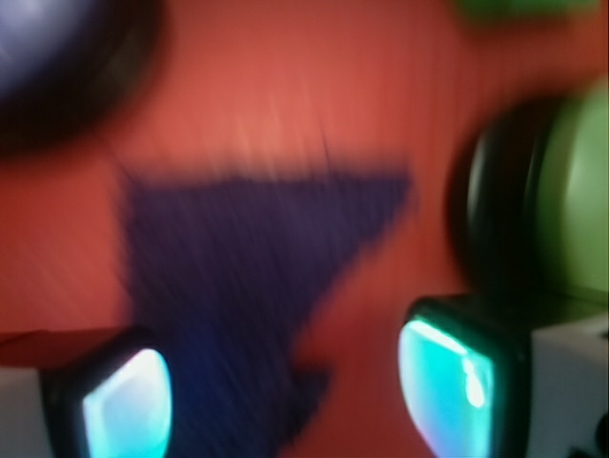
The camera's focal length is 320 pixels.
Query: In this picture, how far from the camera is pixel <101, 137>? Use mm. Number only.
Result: 89
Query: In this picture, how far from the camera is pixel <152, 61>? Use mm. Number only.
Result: 89
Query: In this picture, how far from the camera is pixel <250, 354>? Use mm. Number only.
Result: 96
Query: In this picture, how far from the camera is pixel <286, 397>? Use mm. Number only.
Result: 97
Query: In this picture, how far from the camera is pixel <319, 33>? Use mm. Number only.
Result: 95
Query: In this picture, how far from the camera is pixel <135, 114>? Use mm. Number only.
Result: 90
